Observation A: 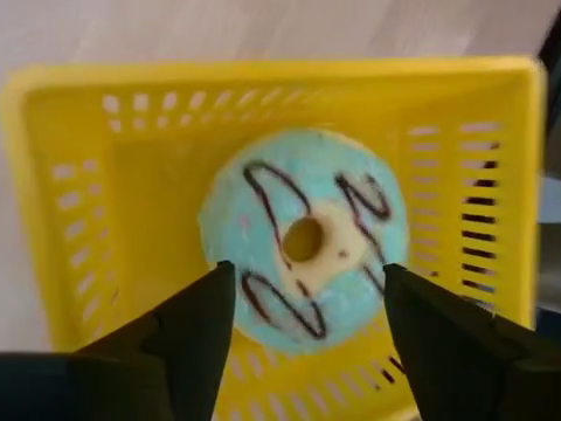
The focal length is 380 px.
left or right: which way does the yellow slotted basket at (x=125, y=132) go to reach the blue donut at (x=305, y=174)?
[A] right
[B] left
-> [A] right
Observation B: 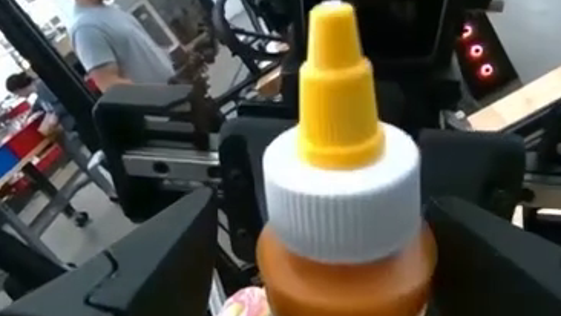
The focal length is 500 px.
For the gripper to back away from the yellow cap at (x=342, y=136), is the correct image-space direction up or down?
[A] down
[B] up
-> [A] down
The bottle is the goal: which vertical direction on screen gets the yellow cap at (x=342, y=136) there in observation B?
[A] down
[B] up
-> [A] down
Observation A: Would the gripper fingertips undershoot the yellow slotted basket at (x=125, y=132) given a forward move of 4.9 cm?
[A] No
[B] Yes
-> [A] No
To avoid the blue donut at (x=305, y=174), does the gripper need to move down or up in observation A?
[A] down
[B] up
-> [A] down
